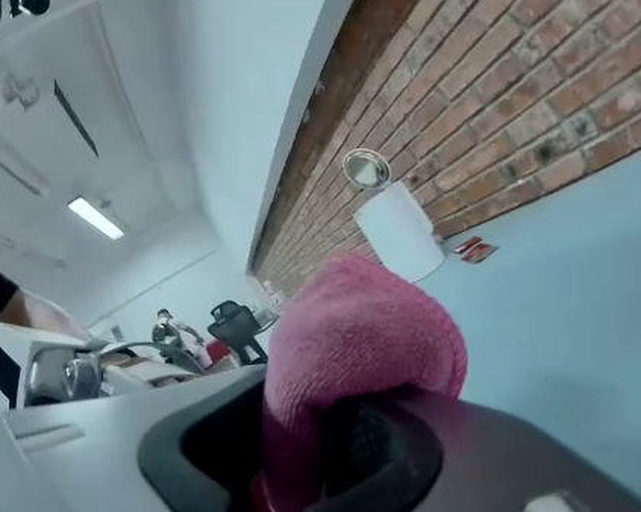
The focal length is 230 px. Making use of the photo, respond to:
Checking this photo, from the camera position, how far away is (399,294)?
94 mm

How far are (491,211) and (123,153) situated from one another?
3.473 metres

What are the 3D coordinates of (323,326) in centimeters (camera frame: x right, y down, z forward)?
(0.1, 2.6, 8.3)

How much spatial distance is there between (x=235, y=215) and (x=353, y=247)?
4.986ft

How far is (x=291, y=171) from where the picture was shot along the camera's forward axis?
1.207m

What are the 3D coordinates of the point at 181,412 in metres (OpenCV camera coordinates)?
(-0.037, 0.044, 0.049)

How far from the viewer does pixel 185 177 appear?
10.795ft

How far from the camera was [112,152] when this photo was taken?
195.9 cm

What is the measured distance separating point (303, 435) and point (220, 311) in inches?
85.65

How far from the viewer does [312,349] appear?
0.078m

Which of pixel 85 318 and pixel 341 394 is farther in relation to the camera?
pixel 85 318

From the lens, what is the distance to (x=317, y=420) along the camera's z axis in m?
0.074

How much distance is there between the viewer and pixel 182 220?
4.014 m

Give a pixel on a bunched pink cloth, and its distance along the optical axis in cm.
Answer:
(359,327), 8.1 cm

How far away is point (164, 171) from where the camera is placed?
9.387 ft

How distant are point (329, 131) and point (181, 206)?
13.862 feet

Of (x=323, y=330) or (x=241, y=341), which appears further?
(x=241, y=341)
